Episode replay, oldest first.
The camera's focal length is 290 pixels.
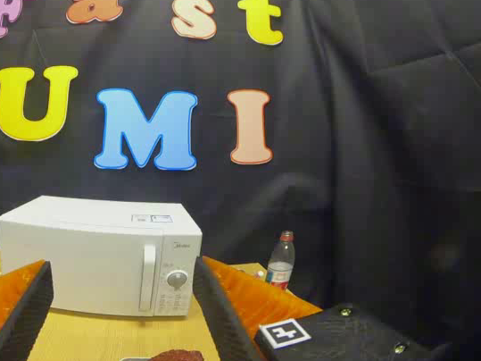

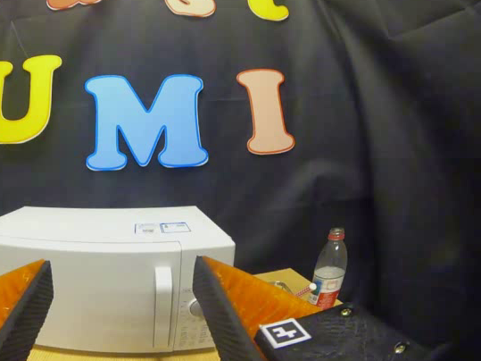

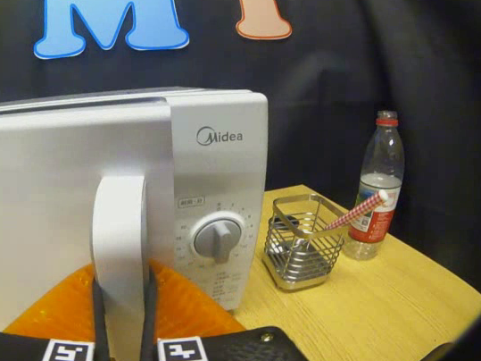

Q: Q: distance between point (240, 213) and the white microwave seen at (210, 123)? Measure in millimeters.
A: 77 millimetres
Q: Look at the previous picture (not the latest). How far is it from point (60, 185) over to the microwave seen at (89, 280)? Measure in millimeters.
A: 485 millimetres
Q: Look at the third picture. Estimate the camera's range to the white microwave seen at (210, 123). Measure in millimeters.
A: 175 millimetres
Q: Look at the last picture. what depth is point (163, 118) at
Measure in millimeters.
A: 120 millimetres
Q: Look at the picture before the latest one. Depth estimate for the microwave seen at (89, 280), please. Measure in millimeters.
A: 321 millimetres
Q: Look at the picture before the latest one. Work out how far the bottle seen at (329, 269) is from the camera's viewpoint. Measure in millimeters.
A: 497 millimetres
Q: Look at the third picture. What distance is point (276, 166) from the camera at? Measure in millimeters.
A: 711 millimetres
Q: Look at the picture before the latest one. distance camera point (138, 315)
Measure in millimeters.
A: 348 millimetres
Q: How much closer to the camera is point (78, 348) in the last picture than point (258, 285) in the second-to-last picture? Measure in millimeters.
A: 70 millimetres
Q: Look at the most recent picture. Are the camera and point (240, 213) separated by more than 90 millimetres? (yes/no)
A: yes
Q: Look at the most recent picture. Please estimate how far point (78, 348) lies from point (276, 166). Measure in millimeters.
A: 669 millimetres
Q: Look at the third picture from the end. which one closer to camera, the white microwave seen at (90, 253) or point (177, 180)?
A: the white microwave seen at (90, 253)
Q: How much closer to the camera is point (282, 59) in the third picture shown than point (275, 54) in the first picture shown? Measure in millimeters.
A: 431 millimetres
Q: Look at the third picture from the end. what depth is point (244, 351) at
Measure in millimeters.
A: 82 millimetres
